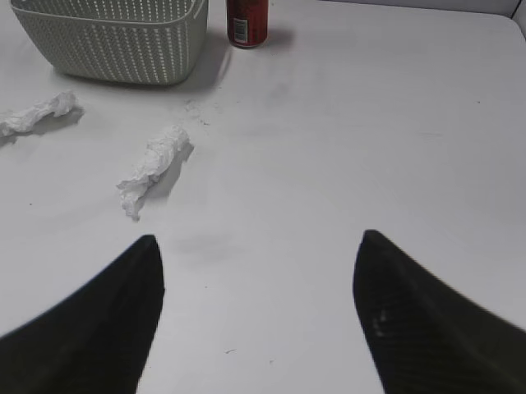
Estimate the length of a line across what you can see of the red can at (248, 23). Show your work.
Real span ≈ 5.3 cm
Opposite edges: (227, 23), (267, 23)
Span in the image = 267 - 227 = 40 px
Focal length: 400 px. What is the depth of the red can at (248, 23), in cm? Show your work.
Depth = focal length × real span / span in the image = 400 × 5.3 / 40 = 53.0 cm
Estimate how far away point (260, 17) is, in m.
0.521
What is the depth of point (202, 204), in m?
0.383
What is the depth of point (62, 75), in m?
0.508
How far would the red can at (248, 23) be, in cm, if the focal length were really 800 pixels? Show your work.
Depth = focal length × real span / span in the image = 800 × 5.3 / 40 = 106.0 cm
